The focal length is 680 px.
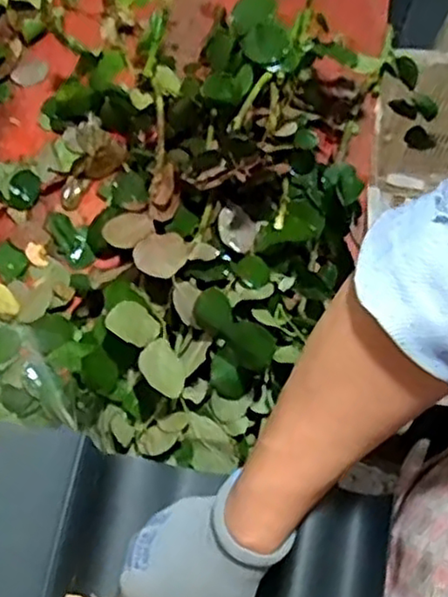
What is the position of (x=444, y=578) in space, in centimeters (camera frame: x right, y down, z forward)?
(11.3, 14.3, 33.2)

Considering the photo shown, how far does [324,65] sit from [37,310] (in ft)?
1.303

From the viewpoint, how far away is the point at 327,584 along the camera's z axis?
1.490ft

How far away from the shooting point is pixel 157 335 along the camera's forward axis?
0.542 m

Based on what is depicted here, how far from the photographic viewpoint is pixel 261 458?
0.375 m

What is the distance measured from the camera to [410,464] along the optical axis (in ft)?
1.702

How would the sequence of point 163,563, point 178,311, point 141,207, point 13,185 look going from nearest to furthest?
point 163,563 < point 178,311 < point 141,207 < point 13,185

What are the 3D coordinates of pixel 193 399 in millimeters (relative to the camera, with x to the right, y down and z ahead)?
(-24, 81, 532)

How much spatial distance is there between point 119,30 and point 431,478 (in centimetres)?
58.8

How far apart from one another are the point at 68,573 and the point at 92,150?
41.9cm

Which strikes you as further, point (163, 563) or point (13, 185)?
point (13, 185)

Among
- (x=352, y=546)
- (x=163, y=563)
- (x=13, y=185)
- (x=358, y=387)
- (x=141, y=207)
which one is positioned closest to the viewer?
(x=358, y=387)

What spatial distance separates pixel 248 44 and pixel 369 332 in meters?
0.382

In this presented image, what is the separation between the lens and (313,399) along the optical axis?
35.7 cm

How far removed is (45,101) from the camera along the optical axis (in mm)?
739

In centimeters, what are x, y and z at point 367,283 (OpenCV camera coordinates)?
(6.9, -0.6, 32.9)

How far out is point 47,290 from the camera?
2.119 feet

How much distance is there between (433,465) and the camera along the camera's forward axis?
0.434m

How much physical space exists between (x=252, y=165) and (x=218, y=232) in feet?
0.207

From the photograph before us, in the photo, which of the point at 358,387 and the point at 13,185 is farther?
the point at 13,185

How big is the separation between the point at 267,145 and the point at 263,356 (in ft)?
0.651

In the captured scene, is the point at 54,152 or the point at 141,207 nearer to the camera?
the point at 141,207

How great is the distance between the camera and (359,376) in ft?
1.135
